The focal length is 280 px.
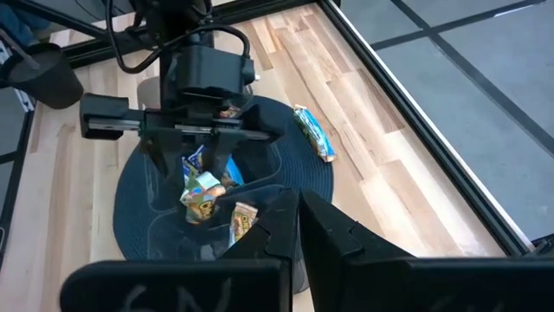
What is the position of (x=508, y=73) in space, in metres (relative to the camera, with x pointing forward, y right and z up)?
(1.668, 1.392, 0.483)

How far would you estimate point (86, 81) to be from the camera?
66.2 cm

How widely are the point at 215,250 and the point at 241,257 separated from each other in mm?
398

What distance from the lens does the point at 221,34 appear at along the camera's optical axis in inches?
28.17

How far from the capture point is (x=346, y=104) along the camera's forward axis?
0.556 metres

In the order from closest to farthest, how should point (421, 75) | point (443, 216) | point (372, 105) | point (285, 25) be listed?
point (443, 216), point (372, 105), point (285, 25), point (421, 75)

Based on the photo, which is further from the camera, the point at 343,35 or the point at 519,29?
the point at 519,29

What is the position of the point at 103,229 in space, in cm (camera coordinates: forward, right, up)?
(46.2, -28.4, -12.4)

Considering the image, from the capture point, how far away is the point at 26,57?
55.0 cm

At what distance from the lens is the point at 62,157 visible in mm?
548

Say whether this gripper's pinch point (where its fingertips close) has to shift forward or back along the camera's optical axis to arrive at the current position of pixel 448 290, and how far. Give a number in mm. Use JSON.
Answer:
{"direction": "back", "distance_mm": 74}

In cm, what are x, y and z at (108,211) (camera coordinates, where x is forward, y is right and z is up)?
(47.8, -28.5, -9.8)

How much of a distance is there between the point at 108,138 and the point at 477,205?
1.615 feet

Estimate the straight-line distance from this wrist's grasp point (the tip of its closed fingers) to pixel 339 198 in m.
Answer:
0.362

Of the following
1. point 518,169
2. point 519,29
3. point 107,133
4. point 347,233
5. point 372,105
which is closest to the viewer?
point 347,233

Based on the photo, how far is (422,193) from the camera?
0.445m

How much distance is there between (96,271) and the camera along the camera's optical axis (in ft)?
0.114

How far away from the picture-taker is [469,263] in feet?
0.116

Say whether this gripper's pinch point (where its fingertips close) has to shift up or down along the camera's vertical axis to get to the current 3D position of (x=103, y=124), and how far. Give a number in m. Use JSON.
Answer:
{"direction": "up", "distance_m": 0.043}

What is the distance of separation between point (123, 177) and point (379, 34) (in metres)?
1.956

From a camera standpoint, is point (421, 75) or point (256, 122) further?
point (421, 75)

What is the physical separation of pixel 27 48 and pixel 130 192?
0.403m

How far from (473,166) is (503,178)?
13.1 cm

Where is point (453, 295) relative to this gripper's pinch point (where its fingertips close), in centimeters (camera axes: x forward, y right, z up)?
(-7.4, 1.2, 0.1)

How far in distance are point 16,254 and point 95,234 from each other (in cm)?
12.6

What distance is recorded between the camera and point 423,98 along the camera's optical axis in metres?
1.617

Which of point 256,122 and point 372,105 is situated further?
point 372,105
